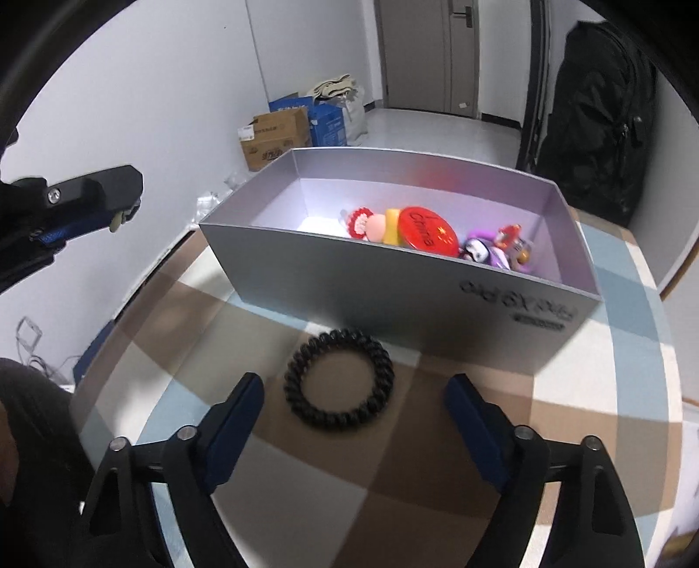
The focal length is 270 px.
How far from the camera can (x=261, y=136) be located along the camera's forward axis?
866 millimetres

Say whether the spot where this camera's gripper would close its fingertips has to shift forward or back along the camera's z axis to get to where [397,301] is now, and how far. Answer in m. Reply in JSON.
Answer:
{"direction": "back", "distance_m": 0.022}

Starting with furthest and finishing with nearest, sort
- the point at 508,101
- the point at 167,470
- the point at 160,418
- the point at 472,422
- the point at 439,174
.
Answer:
the point at 508,101 > the point at 439,174 > the point at 160,418 > the point at 472,422 > the point at 167,470

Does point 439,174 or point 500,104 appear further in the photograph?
point 500,104

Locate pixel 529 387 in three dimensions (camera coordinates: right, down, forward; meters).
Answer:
(0.087, 0.042, 0.111)

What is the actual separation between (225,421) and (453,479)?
0.304ft

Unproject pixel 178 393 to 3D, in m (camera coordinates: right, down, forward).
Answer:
(-0.104, 0.053, 0.125)

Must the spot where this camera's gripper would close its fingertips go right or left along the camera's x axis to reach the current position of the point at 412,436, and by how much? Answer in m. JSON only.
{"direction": "right", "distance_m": 0.023}

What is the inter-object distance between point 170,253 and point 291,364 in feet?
3.244

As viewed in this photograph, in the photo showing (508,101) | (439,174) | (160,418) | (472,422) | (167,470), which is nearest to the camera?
(167,470)

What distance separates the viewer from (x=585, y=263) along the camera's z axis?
81 mm

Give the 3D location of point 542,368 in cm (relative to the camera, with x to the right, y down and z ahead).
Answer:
(9.0, 3.2, 10.6)

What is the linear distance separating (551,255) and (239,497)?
20.0 centimetres

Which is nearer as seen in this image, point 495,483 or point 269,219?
point 495,483

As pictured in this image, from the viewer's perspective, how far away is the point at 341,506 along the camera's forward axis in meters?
0.089

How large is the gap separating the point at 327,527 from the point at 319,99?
5.125ft

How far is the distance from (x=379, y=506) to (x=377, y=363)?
67 mm

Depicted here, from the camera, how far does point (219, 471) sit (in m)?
0.061

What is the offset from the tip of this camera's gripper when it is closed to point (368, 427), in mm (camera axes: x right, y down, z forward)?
(4, 19, -18)

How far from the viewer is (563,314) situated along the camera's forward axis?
0.255ft

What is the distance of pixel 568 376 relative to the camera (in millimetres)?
109

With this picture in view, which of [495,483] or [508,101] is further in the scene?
[508,101]

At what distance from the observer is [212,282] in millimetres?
178

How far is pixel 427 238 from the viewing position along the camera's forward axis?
14.4 cm

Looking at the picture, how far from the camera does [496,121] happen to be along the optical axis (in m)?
1.684

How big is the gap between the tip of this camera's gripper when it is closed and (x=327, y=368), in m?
0.017

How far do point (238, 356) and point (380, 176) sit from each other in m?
0.143
